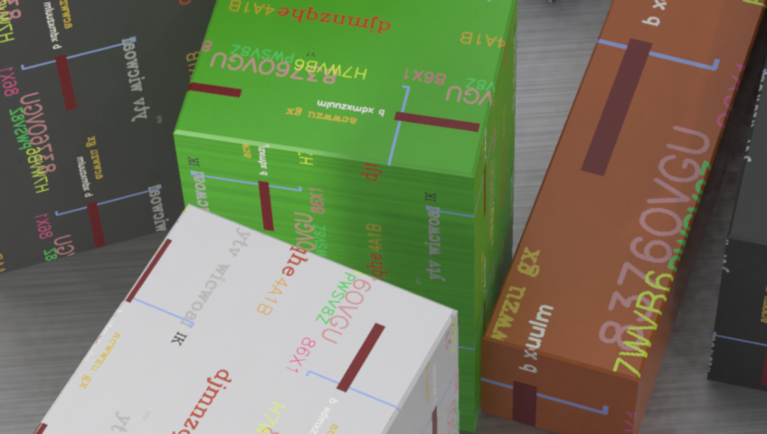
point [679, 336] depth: 73 centimetres.
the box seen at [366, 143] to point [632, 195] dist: 12 centimetres.
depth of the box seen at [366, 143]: 62 centimetres.
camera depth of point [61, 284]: 75 centimetres.
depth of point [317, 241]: 65 centimetres.
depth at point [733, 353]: 70 centimetres.
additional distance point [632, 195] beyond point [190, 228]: 16 centimetres.
